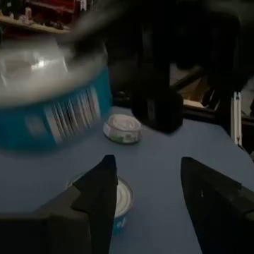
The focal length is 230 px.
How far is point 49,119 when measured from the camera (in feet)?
0.35

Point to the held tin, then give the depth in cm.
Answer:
(35,99), 10.3 cm

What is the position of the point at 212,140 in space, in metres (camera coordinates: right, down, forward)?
(0.211, 0.034, 0.560)

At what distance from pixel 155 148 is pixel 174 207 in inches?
6.26

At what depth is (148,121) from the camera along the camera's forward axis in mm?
246

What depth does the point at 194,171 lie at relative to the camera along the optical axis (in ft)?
0.29

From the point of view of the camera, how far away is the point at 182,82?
0.62m

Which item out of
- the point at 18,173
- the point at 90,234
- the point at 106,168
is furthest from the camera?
the point at 18,173

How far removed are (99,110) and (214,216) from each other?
0.08m

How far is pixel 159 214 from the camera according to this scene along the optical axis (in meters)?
0.32

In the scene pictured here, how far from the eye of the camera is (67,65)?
4.66 inches

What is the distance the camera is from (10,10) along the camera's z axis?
2625 millimetres

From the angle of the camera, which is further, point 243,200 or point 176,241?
point 176,241

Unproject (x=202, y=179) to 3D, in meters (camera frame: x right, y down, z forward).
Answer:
(0.027, 0.019, 0.082)

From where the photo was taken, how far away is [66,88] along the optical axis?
0.11m

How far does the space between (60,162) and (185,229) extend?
0.22m

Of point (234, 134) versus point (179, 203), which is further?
point (234, 134)

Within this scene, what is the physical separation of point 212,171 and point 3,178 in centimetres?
31.2
